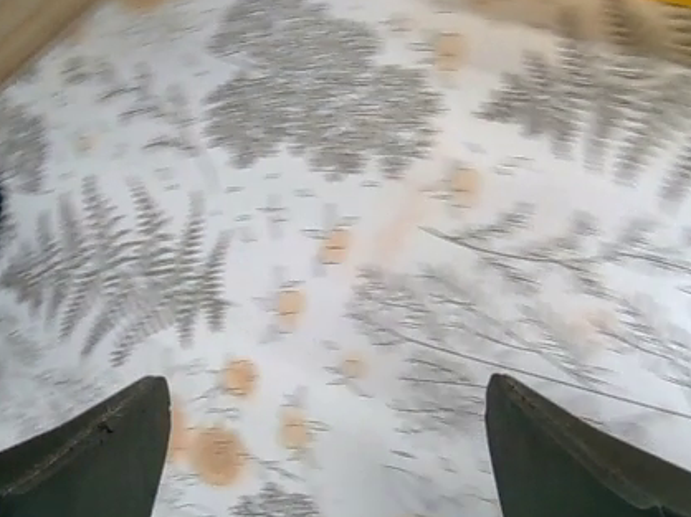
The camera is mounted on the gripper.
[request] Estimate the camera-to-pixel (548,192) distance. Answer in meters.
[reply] 0.263
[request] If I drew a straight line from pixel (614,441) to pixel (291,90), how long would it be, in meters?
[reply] 0.248
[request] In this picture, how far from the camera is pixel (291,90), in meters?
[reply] 0.314
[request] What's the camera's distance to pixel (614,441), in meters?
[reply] 0.102
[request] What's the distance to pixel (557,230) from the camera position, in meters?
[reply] 0.259
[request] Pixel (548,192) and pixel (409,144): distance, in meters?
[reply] 0.063
